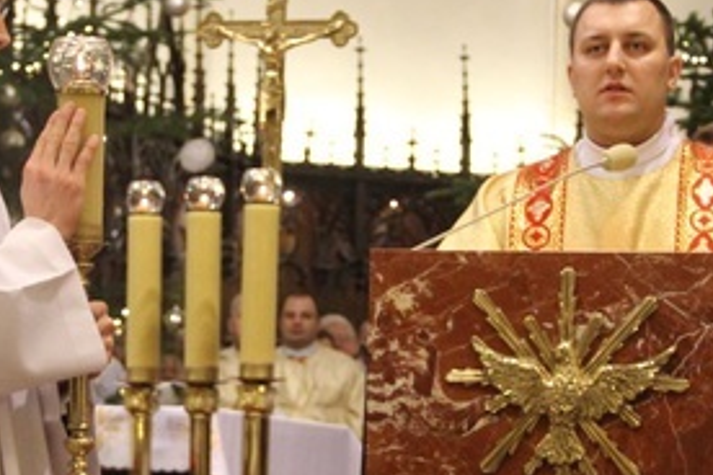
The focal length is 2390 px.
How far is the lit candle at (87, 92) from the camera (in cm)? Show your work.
Opposite edges: (82, 34), (82, 265)
True size ≈ 38.4 cm
Apparent size = 265 − 34 = 231 px
Depth = focal length × true size / apparent size = 2390 × 38.4 / 231 = 397.3 cm
